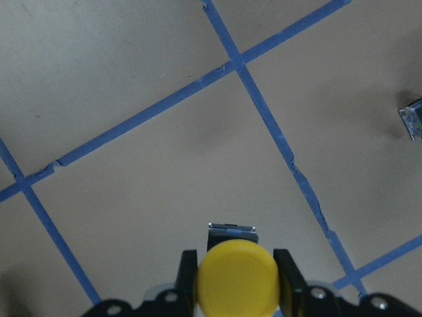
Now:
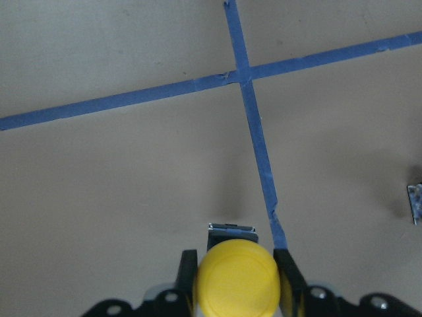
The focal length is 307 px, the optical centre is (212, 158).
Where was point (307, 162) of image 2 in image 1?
[309, 116]
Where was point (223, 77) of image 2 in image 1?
[221, 69]
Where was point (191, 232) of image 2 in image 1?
[233, 199]
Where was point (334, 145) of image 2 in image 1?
[328, 96]
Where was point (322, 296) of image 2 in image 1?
on the gripper
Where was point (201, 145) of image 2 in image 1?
[220, 130]
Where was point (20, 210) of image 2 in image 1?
[101, 220]
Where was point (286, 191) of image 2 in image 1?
[299, 145]
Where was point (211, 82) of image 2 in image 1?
[212, 76]
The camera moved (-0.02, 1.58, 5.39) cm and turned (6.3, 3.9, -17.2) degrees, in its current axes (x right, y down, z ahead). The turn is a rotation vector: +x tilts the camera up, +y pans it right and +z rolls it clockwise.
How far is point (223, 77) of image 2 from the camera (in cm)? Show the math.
In image 1: (221, 69)
Lens distortion: small
Corrected for the turn = (221, 69) rotated by (-6.3, -3.9, 17.2) degrees = (221, 108)
Shift in y = 108 - 77 = 31 px
Pixels from centre = 108 - 158 = -50 px
Depth = (focal length · move down - pixels from centre · move ahead) / shift = (307 · 1.58 - (-50) · 5.39) / 31 = (485.06 - (-269.5)) / 31 = 754.56 / 31 = 24.3 cm
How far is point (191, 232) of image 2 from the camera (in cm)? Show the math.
In image 1: (233, 199)
Lens distortion: small
Corrected for the turn = (233, 199) rotated by (-6.3, -3.9, 17.2) degrees = (194, 235)
Shift in x = 194 - 191 = 3 px, too small to triangulate
Depth ≈ 24.2 cm
